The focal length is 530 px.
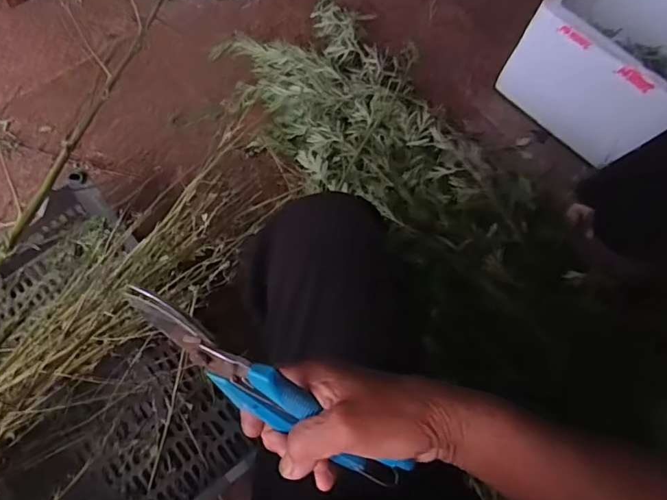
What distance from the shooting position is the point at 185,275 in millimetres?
698

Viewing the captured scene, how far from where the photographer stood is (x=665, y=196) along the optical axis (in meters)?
0.739

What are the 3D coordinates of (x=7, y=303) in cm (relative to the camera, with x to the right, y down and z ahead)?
(-48.3, 8.0, 72.8)

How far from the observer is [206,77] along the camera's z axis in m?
0.941

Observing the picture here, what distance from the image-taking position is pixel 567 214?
2.650 ft

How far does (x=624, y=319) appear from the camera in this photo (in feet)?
2.436

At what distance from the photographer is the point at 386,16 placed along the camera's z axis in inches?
39.71

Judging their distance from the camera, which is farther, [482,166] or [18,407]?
[482,166]

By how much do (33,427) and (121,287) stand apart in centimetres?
20.8

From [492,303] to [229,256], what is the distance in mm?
355

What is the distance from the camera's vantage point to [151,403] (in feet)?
2.329

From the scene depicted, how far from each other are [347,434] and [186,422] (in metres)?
0.509

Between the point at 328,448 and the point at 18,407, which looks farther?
the point at 18,407

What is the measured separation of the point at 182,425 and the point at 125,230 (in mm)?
284

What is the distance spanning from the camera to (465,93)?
963 millimetres

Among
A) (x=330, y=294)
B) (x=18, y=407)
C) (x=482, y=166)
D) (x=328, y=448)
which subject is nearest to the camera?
(x=328, y=448)

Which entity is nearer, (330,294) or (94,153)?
(330,294)

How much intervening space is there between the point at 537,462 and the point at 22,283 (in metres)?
0.731

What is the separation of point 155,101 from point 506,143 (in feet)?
1.950

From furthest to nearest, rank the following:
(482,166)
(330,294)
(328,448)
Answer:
(482,166) → (330,294) → (328,448)

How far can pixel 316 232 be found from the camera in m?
0.477

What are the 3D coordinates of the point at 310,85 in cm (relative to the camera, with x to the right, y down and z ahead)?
(-4.3, -26.3, 87.6)

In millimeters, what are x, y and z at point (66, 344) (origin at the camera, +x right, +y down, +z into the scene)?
(-341, 121, 633)
